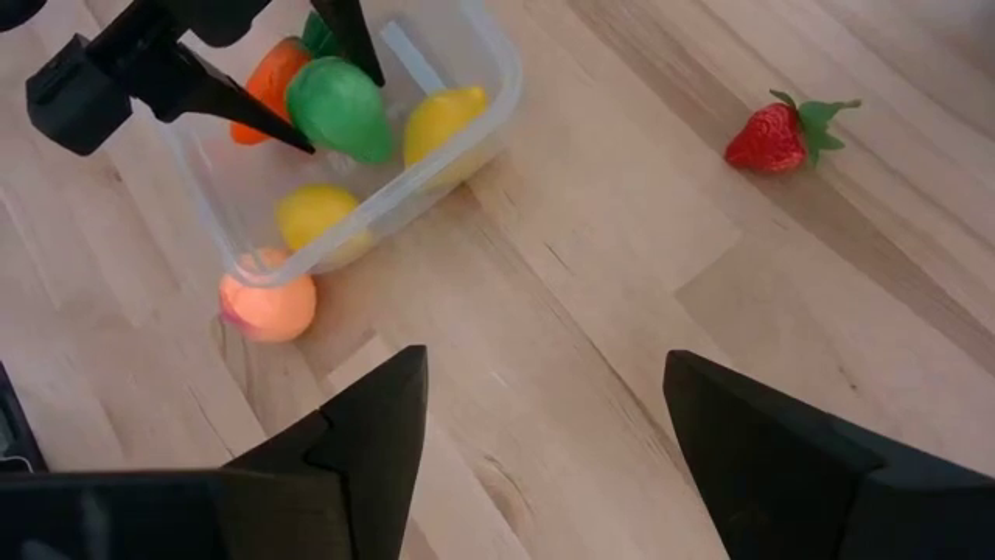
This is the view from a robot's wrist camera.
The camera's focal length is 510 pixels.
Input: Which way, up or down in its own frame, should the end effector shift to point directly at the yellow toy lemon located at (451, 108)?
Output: up
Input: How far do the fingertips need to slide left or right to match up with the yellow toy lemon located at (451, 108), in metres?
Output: left 0.032 m
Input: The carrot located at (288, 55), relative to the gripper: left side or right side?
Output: left
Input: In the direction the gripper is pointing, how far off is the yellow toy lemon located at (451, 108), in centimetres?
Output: approx. 17.1 cm
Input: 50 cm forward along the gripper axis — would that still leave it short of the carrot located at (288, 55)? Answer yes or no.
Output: no
